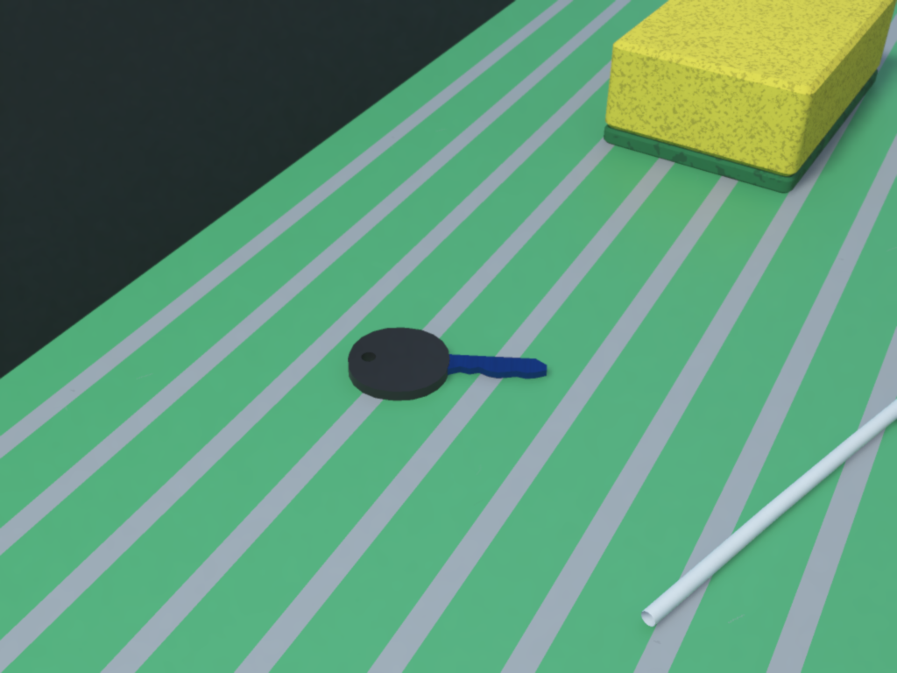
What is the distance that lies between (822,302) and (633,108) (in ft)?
0.340

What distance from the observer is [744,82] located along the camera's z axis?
0.354 m

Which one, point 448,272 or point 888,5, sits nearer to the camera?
point 448,272

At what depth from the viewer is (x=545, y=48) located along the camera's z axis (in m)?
0.462

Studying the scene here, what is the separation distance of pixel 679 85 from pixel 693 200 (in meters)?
0.039

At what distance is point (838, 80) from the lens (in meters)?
0.372

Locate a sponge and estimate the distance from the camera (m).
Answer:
(744, 82), 0.354 m

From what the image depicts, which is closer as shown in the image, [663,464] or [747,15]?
[663,464]

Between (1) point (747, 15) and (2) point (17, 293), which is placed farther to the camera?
(2) point (17, 293)

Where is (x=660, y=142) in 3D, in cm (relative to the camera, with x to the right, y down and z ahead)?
(7.5, -6.8, 38.4)

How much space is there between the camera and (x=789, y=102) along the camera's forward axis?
0.349 meters

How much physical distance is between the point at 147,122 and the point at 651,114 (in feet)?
0.883

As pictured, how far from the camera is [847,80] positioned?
1.264ft

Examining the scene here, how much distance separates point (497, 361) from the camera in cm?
29.3

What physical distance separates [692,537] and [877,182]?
0.185 meters

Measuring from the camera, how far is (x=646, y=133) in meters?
0.384

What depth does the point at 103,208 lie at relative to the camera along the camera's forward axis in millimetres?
526

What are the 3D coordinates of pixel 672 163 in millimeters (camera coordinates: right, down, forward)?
(79, -61, 384)
